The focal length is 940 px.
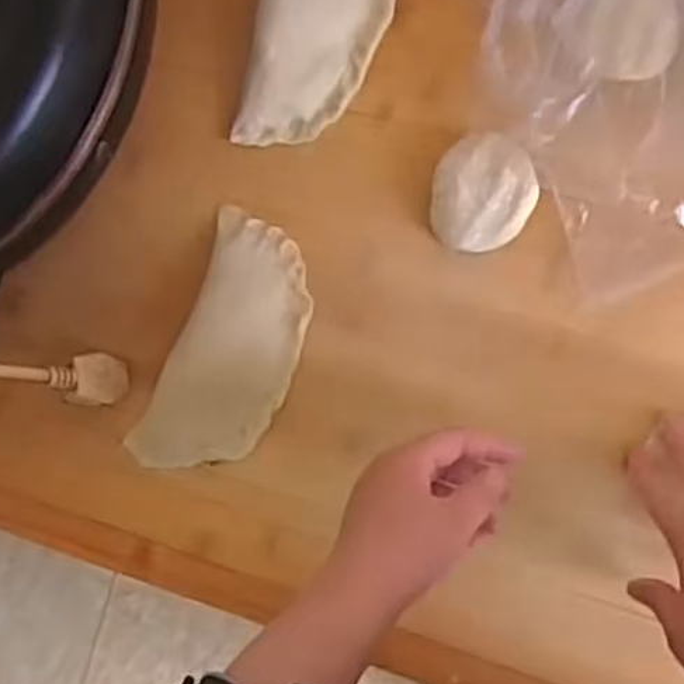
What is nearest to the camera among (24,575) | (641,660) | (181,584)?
(641,660)

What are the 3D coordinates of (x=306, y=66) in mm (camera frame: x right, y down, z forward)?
(-22, -167, 585)

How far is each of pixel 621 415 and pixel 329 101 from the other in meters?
0.26

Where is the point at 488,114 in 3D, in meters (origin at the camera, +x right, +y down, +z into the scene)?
(0.086, -0.134, 0.568)

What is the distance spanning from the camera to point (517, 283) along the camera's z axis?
1.834 feet

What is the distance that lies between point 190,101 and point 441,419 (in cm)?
25.6

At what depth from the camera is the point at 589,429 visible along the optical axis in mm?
553

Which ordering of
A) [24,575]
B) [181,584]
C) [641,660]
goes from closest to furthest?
1. [641,660]
2. [181,584]
3. [24,575]

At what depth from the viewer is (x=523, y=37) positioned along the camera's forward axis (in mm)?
548

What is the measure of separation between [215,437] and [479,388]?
0.543 feet

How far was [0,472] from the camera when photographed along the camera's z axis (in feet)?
2.03

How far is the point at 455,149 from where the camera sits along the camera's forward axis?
564 millimetres

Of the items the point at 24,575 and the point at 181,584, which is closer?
the point at 181,584

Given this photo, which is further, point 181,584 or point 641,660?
point 181,584

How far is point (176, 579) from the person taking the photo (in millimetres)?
592

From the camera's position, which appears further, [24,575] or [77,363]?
[24,575]

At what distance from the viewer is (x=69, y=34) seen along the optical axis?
51.0 cm

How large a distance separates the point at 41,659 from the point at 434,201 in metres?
1.15

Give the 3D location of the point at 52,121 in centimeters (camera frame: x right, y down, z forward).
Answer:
(-15.6, -11.8, 51.1)

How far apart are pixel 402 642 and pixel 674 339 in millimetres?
240

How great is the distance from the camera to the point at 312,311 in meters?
0.58

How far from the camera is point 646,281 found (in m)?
0.55

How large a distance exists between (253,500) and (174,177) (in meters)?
0.21
